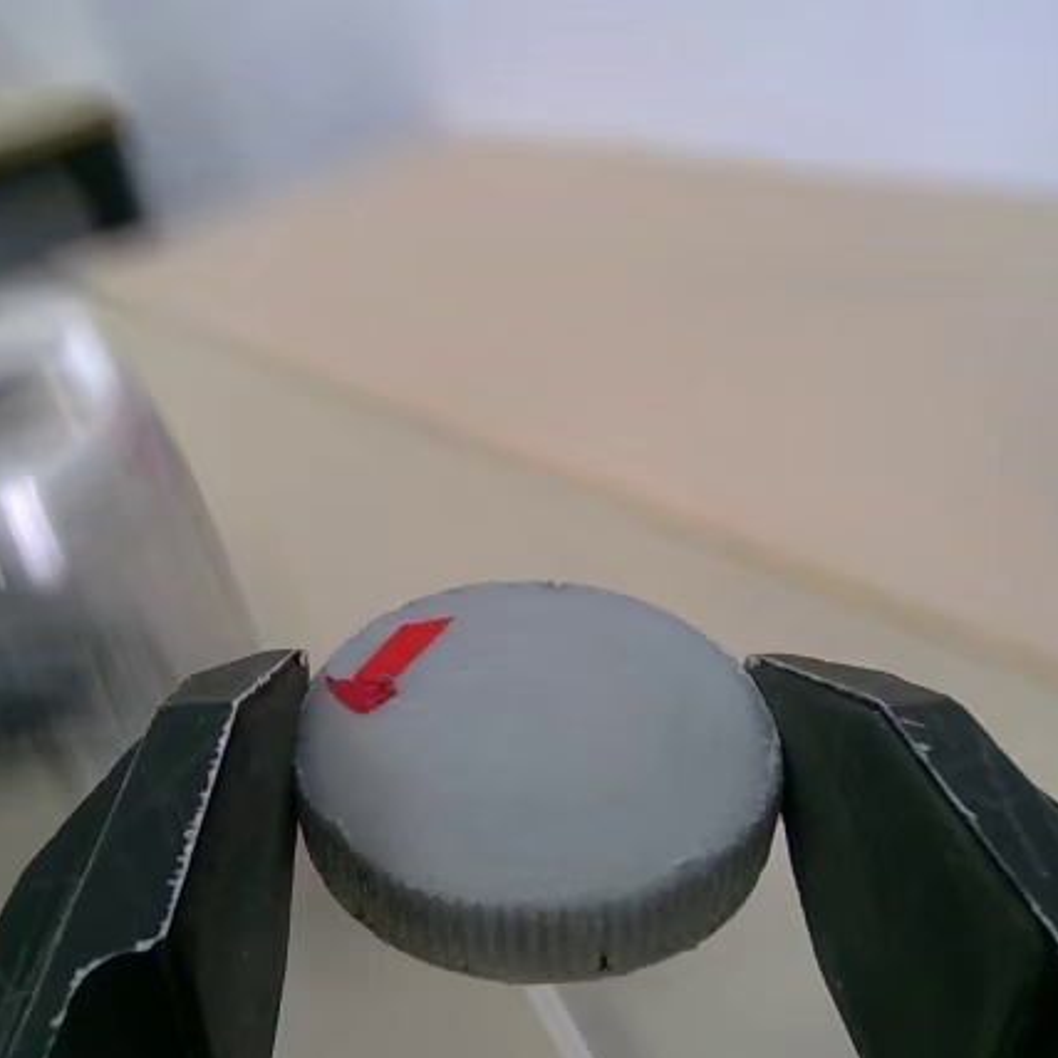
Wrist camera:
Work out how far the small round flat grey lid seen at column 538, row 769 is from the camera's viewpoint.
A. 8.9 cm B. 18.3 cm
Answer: A
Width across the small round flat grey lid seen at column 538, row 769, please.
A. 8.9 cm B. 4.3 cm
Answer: B
